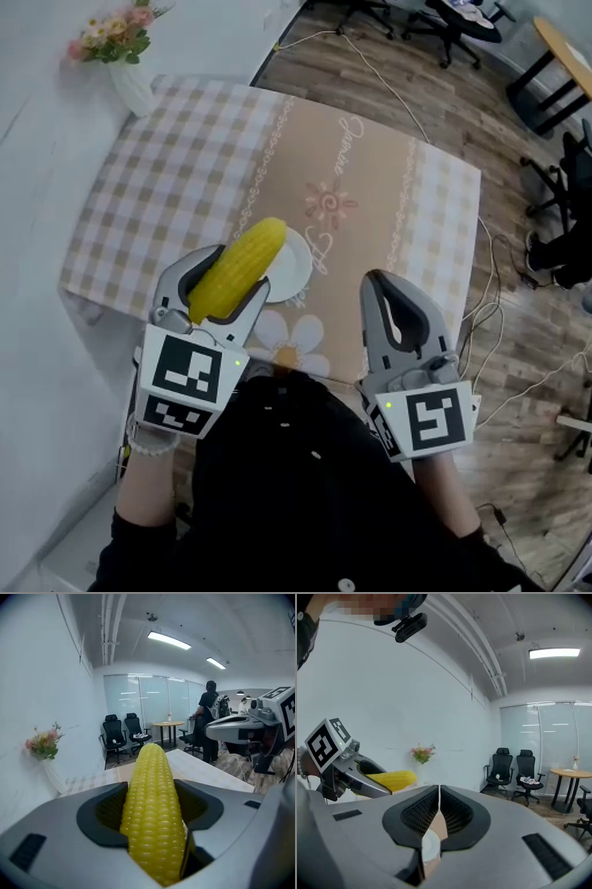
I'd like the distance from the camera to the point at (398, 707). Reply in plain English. The camera is 603 millimeters from the point at (398, 707).
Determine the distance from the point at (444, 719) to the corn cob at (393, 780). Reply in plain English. Somewhere around 876 millimeters.
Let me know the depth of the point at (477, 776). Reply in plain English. The camera is 1659 millimeters from the point at (477, 776).
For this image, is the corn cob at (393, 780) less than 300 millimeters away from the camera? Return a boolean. true
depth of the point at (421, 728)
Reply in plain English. Somewhere near 754 millimeters.
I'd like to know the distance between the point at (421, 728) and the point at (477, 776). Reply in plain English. Estimated: 1534 millimeters.
